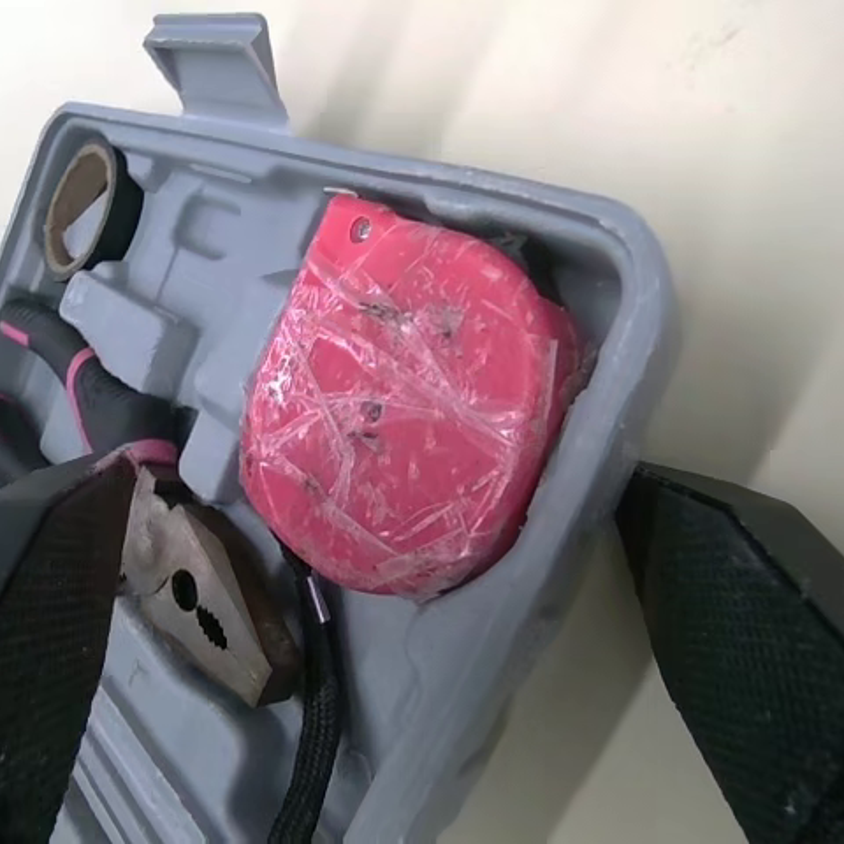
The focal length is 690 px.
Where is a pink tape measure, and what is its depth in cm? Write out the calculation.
Pixel: (407, 414)
Edge pixels: (333, 581), (474, 238)
Size in pixels = √((474 − 333)² + (581 − 238)²) = 371 px
True size ≈ 5.1 cm
Depth = focal length × true size ÷ size in pixels = 690 × 5.1 ÷ 371 = 9.5 cm
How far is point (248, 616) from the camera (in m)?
0.12
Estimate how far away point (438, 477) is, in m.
0.09
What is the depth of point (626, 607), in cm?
9.5
